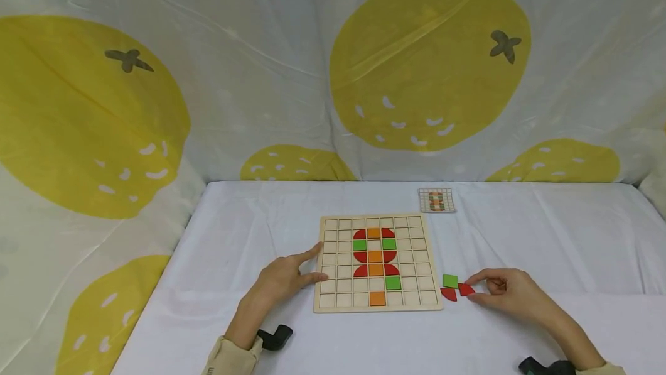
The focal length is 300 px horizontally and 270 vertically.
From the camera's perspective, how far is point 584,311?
456mm

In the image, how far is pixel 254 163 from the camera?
0.710m

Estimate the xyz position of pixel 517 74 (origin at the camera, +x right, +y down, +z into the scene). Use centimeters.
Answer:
(30.6, -20.8, 47.8)

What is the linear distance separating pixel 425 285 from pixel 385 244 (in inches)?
4.52

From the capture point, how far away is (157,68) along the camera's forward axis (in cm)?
55.4

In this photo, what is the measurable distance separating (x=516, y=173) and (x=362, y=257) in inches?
16.56

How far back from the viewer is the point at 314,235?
618 mm

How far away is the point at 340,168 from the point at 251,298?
14.62 inches

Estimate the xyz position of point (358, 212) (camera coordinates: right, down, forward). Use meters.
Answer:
(0.056, 0.061, 0.644)

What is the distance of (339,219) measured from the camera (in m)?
0.636

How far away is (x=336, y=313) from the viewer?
0.498 meters

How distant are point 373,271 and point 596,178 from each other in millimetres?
569

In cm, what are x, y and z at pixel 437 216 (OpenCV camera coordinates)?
(22.6, 6.9, 62.1)

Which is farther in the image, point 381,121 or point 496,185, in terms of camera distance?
point 496,185

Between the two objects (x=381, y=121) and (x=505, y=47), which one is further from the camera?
(x=381, y=121)

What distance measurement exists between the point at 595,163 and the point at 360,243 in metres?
0.541

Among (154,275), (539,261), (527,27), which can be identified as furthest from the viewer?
(154,275)

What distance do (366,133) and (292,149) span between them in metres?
0.165

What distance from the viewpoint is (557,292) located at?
18.87 inches

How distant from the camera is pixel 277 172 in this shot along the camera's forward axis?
0.722 m

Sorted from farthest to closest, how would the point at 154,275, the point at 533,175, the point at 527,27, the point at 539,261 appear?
the point at 533,175 → the point at 154,275 → the point at 539,261 → the point at 527,27

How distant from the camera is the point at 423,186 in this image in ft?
2.248

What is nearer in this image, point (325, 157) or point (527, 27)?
point (527, 27)
